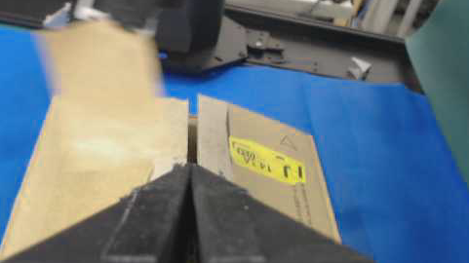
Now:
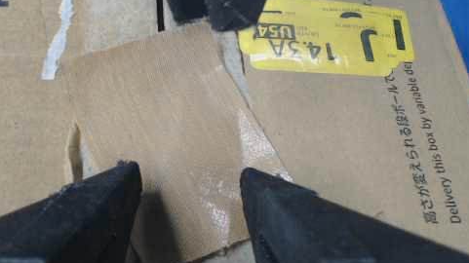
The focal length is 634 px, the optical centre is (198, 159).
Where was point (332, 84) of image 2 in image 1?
[266, 180]
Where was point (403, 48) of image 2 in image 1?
[301, 177]
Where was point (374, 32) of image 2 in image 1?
[289, 167]
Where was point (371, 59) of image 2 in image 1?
[287, 177]
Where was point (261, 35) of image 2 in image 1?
[240, 153]
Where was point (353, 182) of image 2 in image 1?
hidden
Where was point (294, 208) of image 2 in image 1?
on the gripper
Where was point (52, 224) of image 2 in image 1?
on the gripper
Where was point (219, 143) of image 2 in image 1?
hidden
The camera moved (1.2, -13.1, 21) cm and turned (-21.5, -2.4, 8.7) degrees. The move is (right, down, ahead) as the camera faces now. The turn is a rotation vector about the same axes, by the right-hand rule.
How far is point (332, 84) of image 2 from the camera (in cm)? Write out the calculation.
Match in image 1: (266, 180)
Lens distortion: small
Without the rotation = (266, 180) rotated by (21.5, 2.4, -8.7) degrees = (282, -80)
Disparity in y = -80 − 84 = -164 px
Pixels from centre = -80 − 159 = -239 px
Depth = (focal length × move down − pixels from centre × move ahead) / disparity = (634 × (-13.1) − (-239) × 21) / (-164) = (-8305.4 − (-5019)) / (-164) = -3286.4 / (-164) = 20.0 cm
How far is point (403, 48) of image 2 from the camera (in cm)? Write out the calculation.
Match in image 1: (301, 177)
Lens distortion: small
Without the rotation = (301, 177) rotated by (21.5, 2.4, -8.7) degrees = (319, -90)
Disparity in y = -90 − 48 = -138 px
Pixels from centre = -90 − 159 = -249 px
Depth = (focal length × move down − pixels from centre × move ahead) / disparity = (634 × (-13.1) − (-249) × 21) / (-138) = (-8305.4 − (-5229)) / (-138) = -3076.4 / (-138) = 22.3 cm
